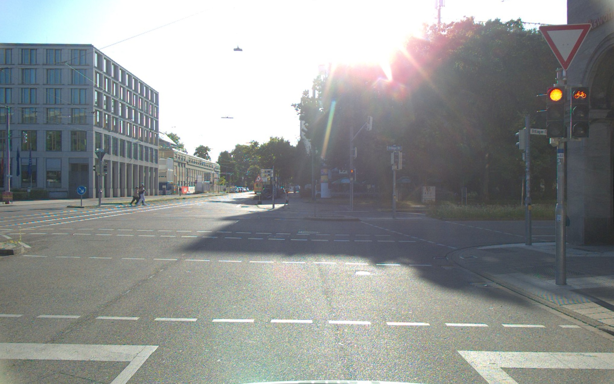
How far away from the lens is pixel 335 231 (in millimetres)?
19087

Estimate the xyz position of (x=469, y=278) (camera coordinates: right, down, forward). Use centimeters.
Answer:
(291, 158, 957)

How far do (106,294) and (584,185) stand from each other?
39.9ft

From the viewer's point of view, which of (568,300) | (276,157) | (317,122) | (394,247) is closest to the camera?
(568,300)

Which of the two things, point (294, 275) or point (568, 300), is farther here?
point (294, 275)

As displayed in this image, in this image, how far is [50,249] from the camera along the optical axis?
12429 millimetres

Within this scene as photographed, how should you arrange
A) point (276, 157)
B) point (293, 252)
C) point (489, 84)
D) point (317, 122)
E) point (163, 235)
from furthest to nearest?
point (276, 157) → point (317, 122) → point (489, 84) → point (163, 235) → point (293, 252)

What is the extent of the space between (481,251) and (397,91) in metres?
31.9

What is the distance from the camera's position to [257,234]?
1779 cm

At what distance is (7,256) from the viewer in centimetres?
1094

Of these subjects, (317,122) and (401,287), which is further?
(317,122)

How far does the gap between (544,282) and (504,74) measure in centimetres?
3649

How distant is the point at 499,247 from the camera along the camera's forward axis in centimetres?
1418

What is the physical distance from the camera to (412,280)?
9.38 metres

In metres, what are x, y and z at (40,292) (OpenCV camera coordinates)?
(-3.98, 1.44, 7.57)

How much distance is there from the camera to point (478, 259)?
11921 millimetres

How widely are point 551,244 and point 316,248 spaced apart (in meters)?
6.40

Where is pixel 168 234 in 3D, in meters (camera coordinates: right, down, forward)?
(-4.74, 1.42, 16.99)

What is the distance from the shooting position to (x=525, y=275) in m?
9.66

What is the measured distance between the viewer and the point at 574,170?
14272 millimetres

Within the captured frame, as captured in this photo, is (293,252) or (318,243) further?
(318,243)

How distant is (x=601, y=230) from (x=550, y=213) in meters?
11.5

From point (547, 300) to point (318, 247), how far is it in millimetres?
7265
